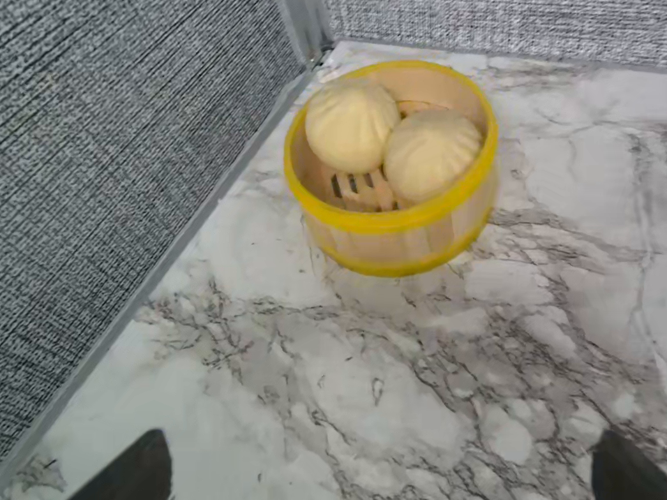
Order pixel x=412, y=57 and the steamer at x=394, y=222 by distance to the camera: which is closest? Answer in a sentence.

Between pixel x=412, y=57 and the steamer at x=394, y=222, the one more in the foreground is the steamer at x=394, y=222.

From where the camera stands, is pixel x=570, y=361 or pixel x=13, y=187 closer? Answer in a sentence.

When pixel x=570, y=361 and pixel x=13, y=187 are compared by distance to the camera, the closer is pixel x=570, y=361.

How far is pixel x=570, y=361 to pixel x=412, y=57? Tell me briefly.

Straight-line distance, pixel x=570, y=361 to pixel x=412, y=57: 33.8 cm.

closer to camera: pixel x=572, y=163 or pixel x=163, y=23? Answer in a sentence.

Between pixel x=572, y=163 and pixel x=163, y=23, the lens is nearest to pixel x=572, y=163.

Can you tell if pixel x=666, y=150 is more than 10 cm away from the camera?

yes

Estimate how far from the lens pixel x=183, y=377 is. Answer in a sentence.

The range from the camera to pixel x=183, y=377 is 32.7 cm.

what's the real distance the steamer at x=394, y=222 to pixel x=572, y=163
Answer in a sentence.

The segment joining the steamer at x=394, y=222 and pixel x=572, y=163 has a length of 17.6 cm.

